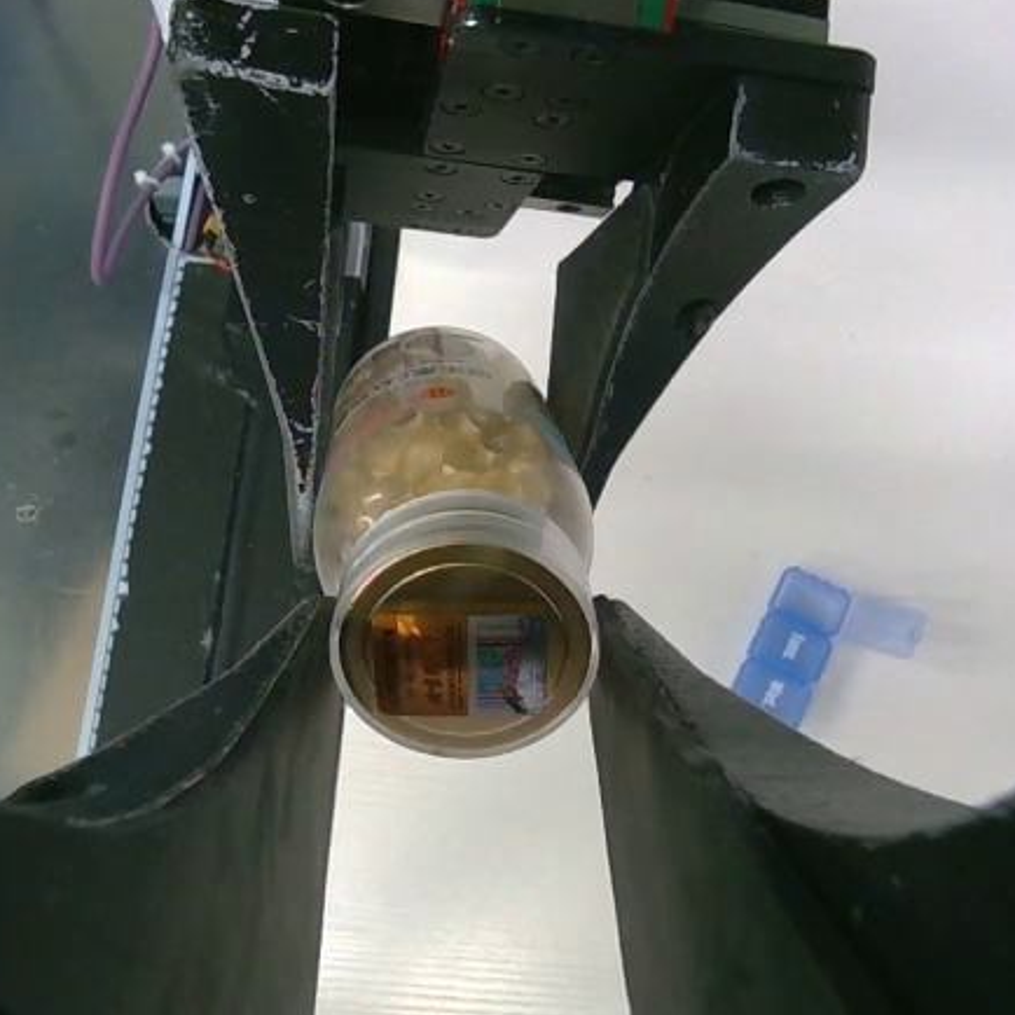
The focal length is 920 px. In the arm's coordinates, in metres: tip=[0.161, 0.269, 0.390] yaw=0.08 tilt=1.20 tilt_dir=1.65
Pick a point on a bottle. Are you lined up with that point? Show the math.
Bottle: at (452, 508)
Going straight down, the gripper lands at: (468, 619)
Offset right in the picture ≈ -0.003 m
Offset up in the picture ≈ 0.015 m
Picture right, in the arm's axes = (cos(yaw), sin(yaw)) = (cos(0.08), sin(0.08)) = (0.997, 0.080)
Picture up, in the arm's axes = (-sin(yaw), cos(yaw)) = (-0.080, 0.997)
Move = offset right × picture right + offset up × picture up = -0.003 × (0.997, 0.080) + 0.015 × (-0.080, 0.997) = (-0.004, 0.015) m
Target = tip + move = (0.161, 0.269) + (-0.004, 0.015) = (0.157, 0.284) m
Length of the move = √((-0.004)² + 0.015²) = 0.016 m
Lined up (within 0.02 m)? 0.016 < 0.02, so yes
